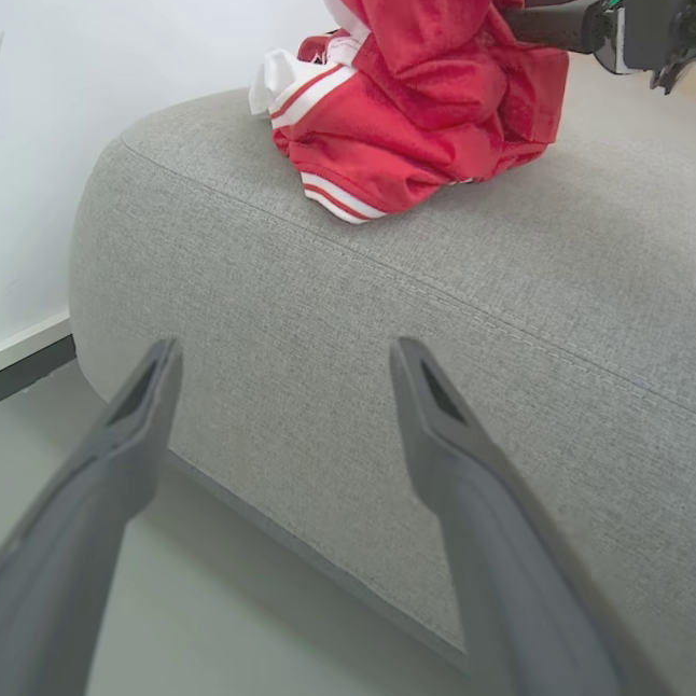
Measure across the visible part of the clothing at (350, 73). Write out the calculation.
Real size ≈ 16.3 cm
Edge pixels: (249, 97), (512, 37)
Apparent size = √((512 − 249)² + (97 − 37)²) = 270 px
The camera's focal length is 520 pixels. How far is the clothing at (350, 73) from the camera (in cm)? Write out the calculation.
Distance from the camera = focal length × real size / apparent size = 520 × 16.3 / 270 = 31.4 cm
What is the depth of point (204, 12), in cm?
56.5
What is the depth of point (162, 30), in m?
0.529
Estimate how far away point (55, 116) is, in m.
0.472
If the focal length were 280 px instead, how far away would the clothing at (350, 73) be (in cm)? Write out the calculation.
Distance from the camera = focal length × real size / apparent size = 280 × 16.3 / 270 = 16.9 cm
